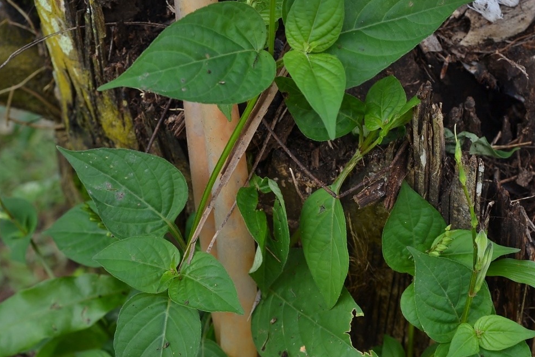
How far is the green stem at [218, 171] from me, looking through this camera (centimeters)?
About 36 centimeters
